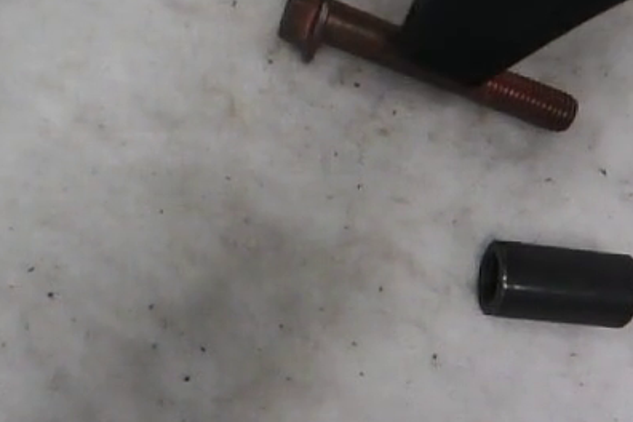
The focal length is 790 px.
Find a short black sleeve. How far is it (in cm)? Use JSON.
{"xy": [560, 285], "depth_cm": 17.7}
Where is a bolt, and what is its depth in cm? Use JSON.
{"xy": [338, 26], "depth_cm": 17.8}
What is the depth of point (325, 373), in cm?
17.8
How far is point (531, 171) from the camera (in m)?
0.195
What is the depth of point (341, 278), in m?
0.182
